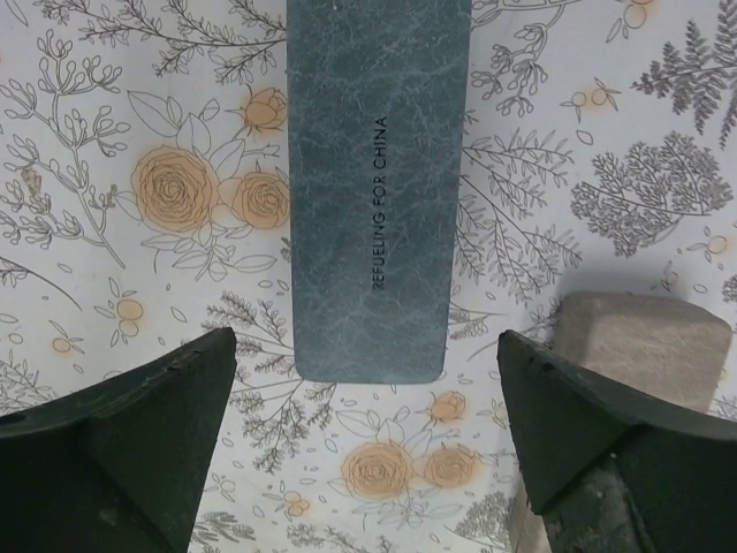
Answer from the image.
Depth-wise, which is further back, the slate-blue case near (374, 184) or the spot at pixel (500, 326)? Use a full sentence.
When the slate-blue case near (374, 184) and the spot at pixel (500, 326) are compared by camera distance, the farther is the spot at pixel (500, 326).
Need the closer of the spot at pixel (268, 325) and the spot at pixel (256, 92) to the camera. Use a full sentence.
Between the spot at pixel (268, 325) and the spot at pixel (256, 92), the one closer to the camera is the spot at pixel (256, 92).
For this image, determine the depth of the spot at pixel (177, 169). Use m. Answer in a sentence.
The distance between the camera and the spot at pixel (177, 169) comes out to 0.203 m.
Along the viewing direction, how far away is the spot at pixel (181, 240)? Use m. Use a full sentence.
Looking through the camera, the spot at pixel (181, 240) is about 0.213 m away.
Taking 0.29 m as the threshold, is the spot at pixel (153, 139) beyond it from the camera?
No.
